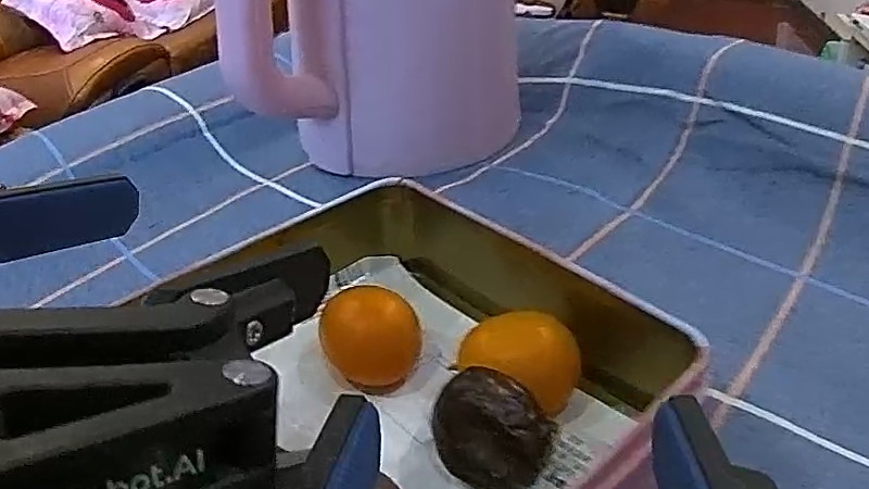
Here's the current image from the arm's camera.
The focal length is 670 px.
From what you can see, is the dark brown wrinkled fruit @ (494, 438) too wide to fit between fingers opened to 8.5cm? (Y/N) N
To move the orange @ (525, 345) onto the spot where the dark brown wrinkled fruit @ (494, 438) is, which way and how far in camera left/right, up/down and forward/back? Left 0.9cm, down 2.2cm, back 2.5cm
